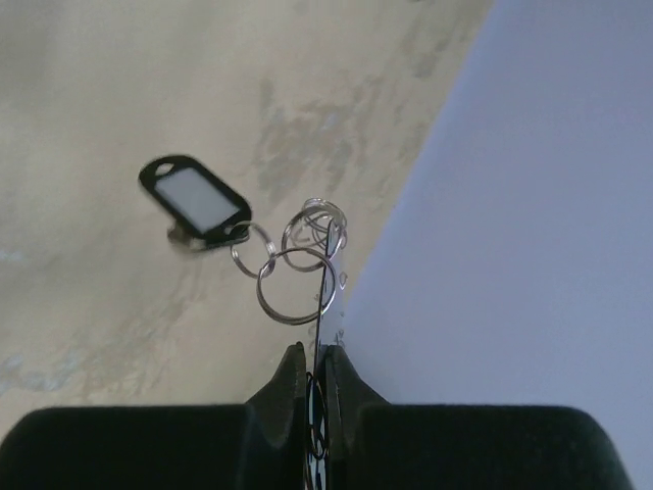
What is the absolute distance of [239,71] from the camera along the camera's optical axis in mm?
288

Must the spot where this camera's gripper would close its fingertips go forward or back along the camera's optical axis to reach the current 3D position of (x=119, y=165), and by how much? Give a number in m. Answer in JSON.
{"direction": "forward", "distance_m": 0.103}

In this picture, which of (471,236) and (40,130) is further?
(471,236)

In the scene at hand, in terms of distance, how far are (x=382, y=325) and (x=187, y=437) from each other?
0.64 metres

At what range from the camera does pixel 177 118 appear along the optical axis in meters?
0.27

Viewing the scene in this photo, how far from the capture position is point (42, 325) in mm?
260

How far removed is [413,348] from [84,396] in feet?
1.45

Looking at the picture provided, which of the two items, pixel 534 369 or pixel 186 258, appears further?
pixel 534 369

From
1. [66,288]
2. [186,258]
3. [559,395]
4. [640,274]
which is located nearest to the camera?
[66,288]

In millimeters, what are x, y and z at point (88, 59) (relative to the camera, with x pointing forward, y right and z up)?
(210, -114, 88)

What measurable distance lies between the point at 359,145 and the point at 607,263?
1.088 ft

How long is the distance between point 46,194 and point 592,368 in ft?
1.92

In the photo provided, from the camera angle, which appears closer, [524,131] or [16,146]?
[16,146]

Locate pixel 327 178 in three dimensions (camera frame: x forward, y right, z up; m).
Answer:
(0.444, 0.000, 0.066)

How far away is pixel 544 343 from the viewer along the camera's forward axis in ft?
1.83

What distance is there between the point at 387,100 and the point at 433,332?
0.33 m

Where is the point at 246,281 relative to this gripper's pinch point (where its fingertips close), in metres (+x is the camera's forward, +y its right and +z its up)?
(0.268, -0.072, -0.006)

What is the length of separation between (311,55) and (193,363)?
0.29 m

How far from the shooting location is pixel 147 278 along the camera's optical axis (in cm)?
31.1

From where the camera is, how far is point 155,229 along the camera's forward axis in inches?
11.65

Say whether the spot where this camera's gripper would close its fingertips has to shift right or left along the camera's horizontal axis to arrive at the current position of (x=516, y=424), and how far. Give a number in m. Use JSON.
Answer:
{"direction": "right", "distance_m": 0.017}

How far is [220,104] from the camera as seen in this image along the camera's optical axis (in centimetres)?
28.9

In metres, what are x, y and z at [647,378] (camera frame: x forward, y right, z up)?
(0.508, 0.372, -0.155)

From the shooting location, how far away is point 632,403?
1.688ft

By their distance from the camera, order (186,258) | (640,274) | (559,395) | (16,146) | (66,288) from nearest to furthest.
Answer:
(16,146)
(66,288)
(186,258)
(640,274)
(559,395)

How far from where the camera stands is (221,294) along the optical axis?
396mm

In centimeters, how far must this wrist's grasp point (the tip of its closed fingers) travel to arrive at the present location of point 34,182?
16.9
